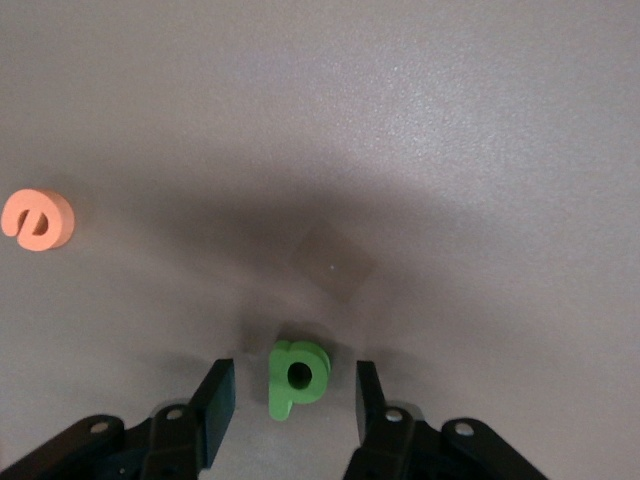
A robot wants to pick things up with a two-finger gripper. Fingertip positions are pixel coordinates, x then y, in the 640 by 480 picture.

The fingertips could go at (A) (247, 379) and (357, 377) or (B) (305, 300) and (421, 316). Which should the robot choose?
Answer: A

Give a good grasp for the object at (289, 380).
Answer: [[248, 375], [357, 382]]

